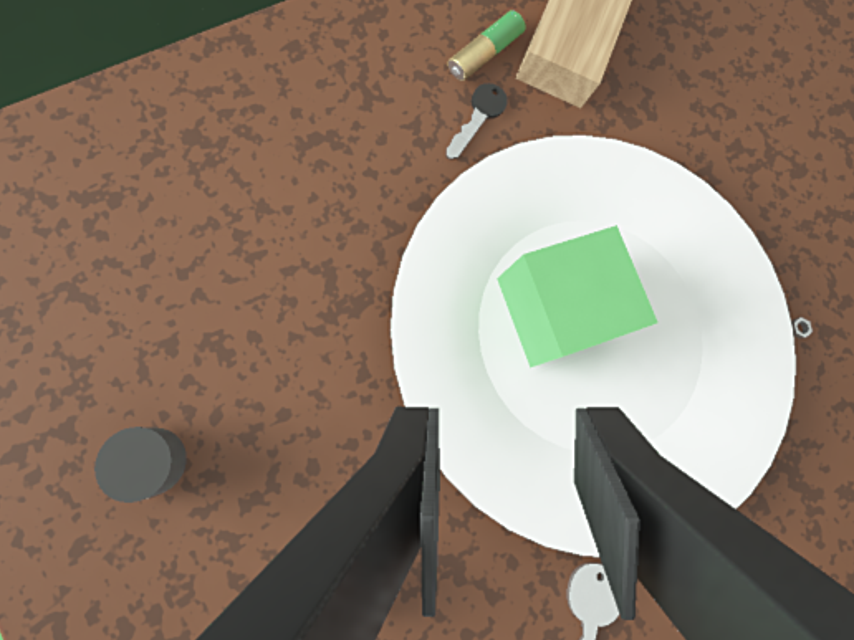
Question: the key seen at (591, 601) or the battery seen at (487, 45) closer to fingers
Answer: Out of the key seen at (591, 601) and the battery seen at (487, 45), the TCP is closer to the key.

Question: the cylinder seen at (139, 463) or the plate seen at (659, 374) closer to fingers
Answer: Out of the cylinder seen at (139, 463) and the plate seen at (659, 374), the TCP is closer to the cylinder.

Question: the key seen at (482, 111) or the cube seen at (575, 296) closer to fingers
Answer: Out of the key seen at (482, 111) and the cube seen at (575, 296), the TCP is closer to the cube.

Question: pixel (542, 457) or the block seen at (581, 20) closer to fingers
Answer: Out of pixel (542, 457) and the block seen at (581, 20), the TCP is closer to pixel (542, 457).

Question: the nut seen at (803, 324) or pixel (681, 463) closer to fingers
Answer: Out of the nut seen at (803, 324) and pixel (681, 463), the TCP is closer to pixel (681, 463).

